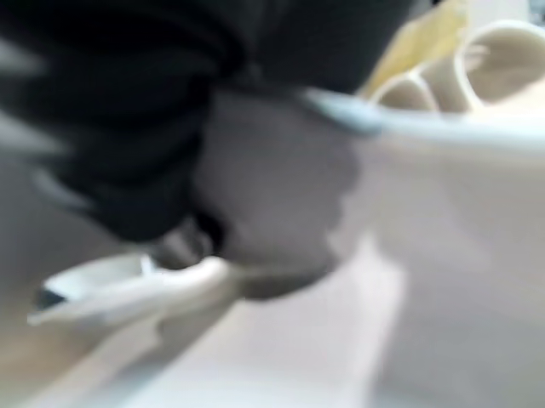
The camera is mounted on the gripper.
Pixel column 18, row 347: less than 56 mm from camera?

No.

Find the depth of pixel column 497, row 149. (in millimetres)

66 mm.

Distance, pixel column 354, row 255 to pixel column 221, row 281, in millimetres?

52 mm.

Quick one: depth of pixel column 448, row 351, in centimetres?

7.2 cm.

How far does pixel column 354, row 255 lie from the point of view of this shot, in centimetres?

8.4 cm.

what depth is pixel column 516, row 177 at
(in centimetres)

6.6 cm.

